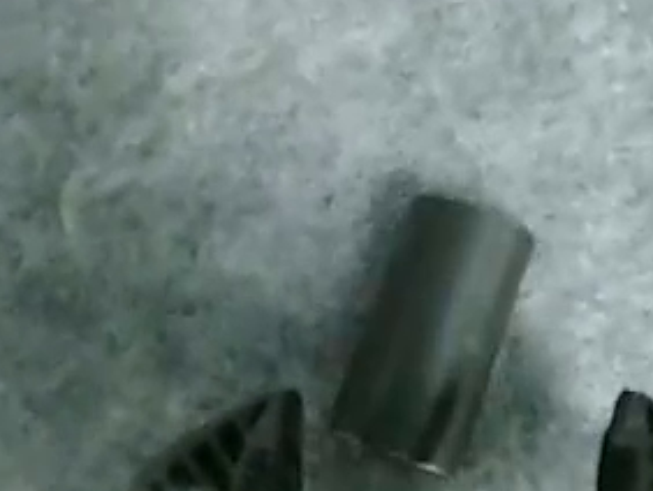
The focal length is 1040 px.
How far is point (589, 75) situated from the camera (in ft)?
0.486

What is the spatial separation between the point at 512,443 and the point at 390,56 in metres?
0.058

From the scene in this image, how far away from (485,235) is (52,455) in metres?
0.066

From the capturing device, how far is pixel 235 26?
0.513 ft

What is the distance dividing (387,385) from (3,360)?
0.183ft

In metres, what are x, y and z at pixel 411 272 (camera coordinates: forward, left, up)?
(0.133, -0.011, -0.003)

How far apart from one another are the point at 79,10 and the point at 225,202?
0.039 meters

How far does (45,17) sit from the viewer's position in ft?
0.527

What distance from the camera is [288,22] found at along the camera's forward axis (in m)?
0.156

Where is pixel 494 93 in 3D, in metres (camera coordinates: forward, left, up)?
(0.149, -0.024, 0.022)

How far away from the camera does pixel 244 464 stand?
110mm

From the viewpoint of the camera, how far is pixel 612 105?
14.6cm

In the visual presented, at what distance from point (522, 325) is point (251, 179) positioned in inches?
1.72

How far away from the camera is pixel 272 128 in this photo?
5.97 inches

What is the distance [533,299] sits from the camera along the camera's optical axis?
0.141 meters

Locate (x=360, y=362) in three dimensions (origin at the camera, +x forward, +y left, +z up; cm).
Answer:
(13.3, -0.4, -1.5)

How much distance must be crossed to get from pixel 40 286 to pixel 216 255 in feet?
0.083

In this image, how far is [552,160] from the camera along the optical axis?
14.6cm
